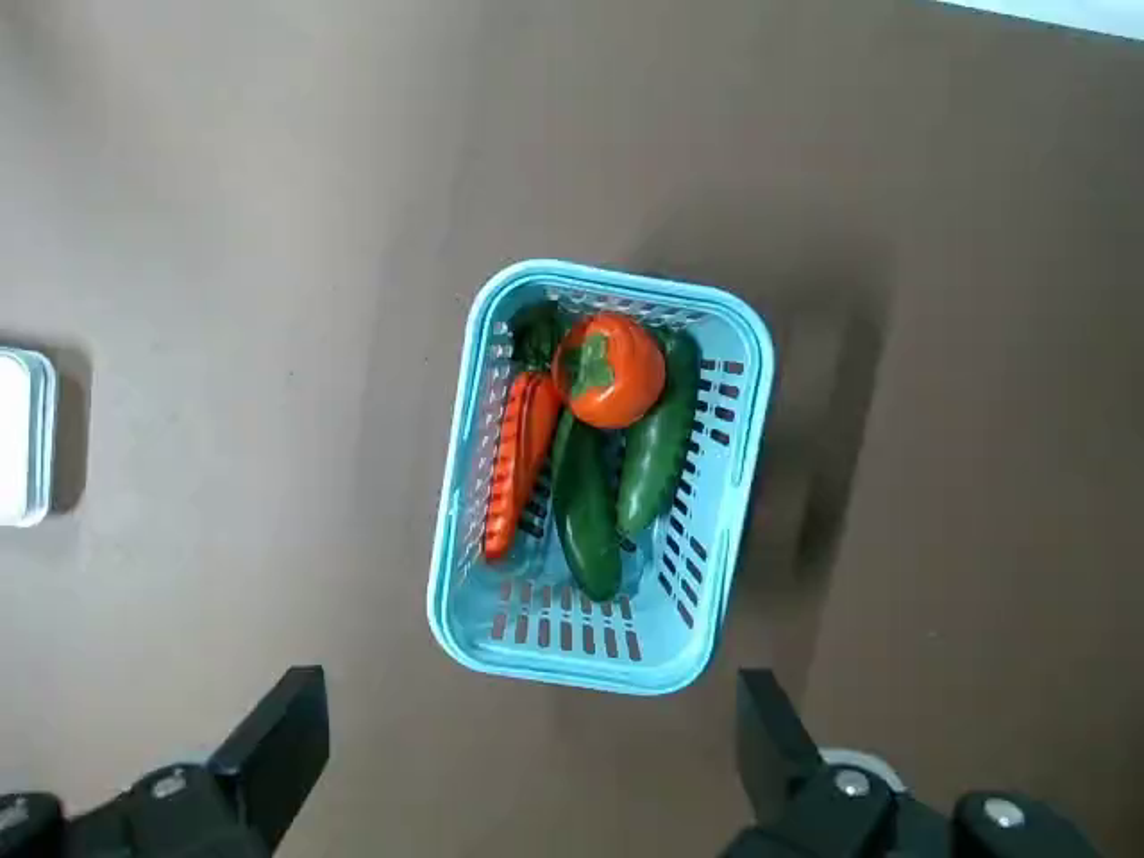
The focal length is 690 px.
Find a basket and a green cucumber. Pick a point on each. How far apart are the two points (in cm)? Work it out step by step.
Basket: pixel (513, 617), depth ≈ 52.7 cm
Green cucumber: pixel (581, 496), depth ≈ 56.9 cm
Offset in the image plane ≈ 10.3 cm
Depth offset = 56.9 - 52.7 = 4.2 cm
Distance = √(offset in the image plane² + depth offset²) = √(10.3² + 4.2²) = 11.1 cm
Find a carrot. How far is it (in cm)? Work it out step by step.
Location: (533, 397)
Opposite edges: (491, 561), (542, 372)
Size in pixels = √((542 - 491)² + (561 - 372)²) = 196 px
Actual size ≈ 16.8 cm
Distance = focal length × actual size / size in pixels = 690 × 16.8 / 196 = 59.1 cm
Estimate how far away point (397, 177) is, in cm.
56.8
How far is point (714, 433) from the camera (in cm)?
52.0
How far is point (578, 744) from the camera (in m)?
0.638
